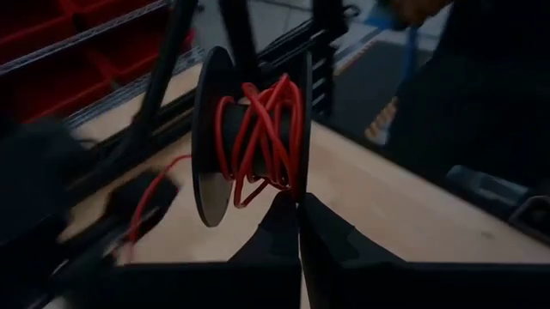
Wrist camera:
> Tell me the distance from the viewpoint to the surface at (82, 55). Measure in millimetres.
I'd estimate 1473 mm.
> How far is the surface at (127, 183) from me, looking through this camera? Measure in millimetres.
The surface at (127, 183) sits about 178 mm away.
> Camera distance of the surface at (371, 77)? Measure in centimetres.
It's roughly 178.3 cm from the lens.
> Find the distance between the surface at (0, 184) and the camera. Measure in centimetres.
9.6 cm.
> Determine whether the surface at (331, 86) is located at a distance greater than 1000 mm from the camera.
Nope
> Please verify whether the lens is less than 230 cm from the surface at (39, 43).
Yep
